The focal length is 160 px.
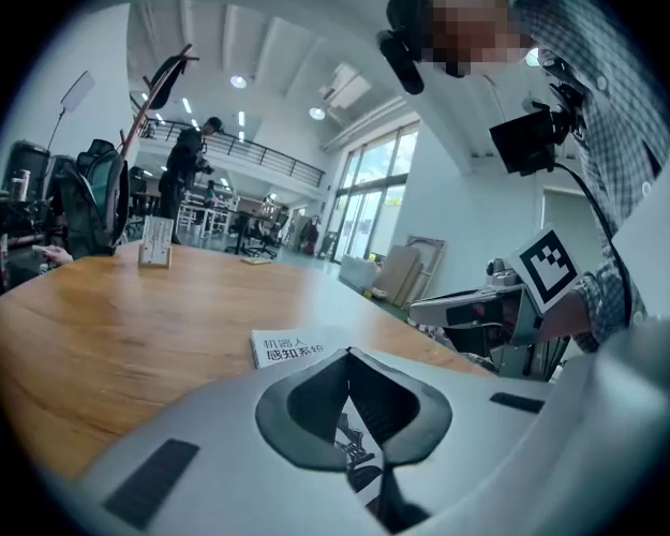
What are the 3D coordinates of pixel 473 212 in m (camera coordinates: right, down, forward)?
(1.991, -0.807, 1.829)

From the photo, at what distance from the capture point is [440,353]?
0.334m

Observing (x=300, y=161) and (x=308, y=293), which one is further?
(x=300, y=161)

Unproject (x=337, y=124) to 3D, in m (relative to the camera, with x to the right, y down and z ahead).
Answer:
(0.014, -5.173, 4.736)

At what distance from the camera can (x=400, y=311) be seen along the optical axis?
2.227 metres

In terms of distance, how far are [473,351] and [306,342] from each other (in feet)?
0.814

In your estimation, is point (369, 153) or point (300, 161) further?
point (300, 161)

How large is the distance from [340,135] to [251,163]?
10.035 feet

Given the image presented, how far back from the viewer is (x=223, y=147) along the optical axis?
4.036 metres

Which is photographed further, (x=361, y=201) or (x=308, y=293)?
(x=361, y=201)

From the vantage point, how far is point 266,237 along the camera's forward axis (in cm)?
298.5

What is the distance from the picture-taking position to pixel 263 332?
24.6 cm

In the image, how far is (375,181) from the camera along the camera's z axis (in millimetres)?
3893

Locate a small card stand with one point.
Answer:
(157, 242)

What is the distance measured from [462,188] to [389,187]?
1895 mm

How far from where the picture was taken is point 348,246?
4535 millimetres

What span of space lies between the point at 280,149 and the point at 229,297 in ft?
20.363

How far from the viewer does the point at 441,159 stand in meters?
2.255
